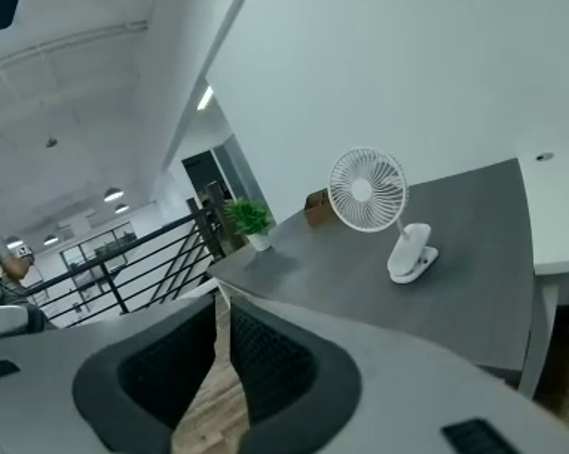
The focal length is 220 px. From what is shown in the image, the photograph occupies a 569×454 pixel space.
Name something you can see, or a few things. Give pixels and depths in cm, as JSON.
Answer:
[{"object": "fan", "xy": [369, 190], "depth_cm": 39.7}]

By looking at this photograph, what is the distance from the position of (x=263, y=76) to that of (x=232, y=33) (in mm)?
426

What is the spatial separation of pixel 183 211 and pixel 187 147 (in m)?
1.533

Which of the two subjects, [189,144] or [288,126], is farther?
[189,144]

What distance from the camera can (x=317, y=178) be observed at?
55.62 inches

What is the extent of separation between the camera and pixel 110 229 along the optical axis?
442.1 centimetres

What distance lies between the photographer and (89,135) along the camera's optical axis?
10.451 feet

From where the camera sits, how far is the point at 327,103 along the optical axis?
1082 millimetres

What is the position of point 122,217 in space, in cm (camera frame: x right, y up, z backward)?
(-391.7, 11.3, -456.9)

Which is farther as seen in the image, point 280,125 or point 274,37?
point 280,125

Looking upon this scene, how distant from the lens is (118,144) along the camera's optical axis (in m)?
4.016

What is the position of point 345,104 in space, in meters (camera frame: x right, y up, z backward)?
(0.325, 0.579, -1.024)

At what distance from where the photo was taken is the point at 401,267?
1.620 ft

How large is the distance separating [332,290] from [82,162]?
582.8cm

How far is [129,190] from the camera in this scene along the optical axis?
439.1 cm

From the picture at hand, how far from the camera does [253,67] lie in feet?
4.097

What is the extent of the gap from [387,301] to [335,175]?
277 millimetres

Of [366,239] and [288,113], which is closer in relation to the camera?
[366,239]
